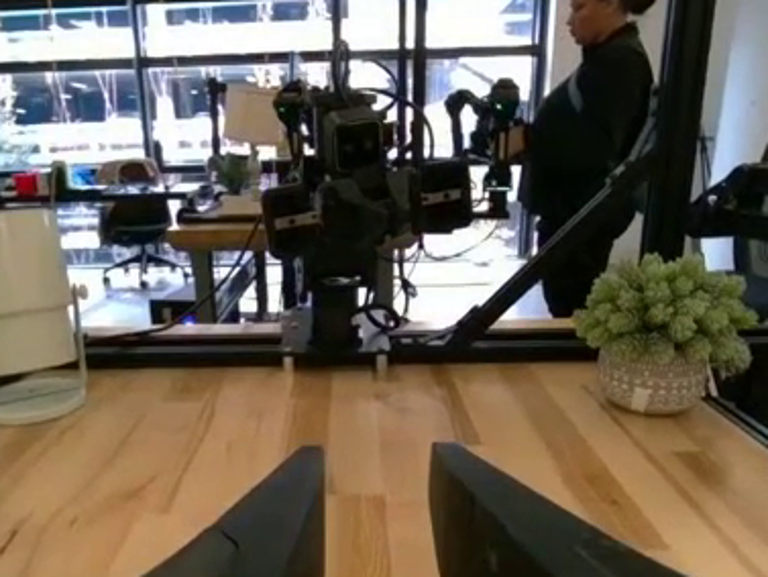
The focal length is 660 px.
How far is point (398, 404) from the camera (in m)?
0.66
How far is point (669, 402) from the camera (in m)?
0.60
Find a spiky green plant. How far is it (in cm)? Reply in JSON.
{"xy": [665, 312], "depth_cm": 56.1}
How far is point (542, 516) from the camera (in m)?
0.08
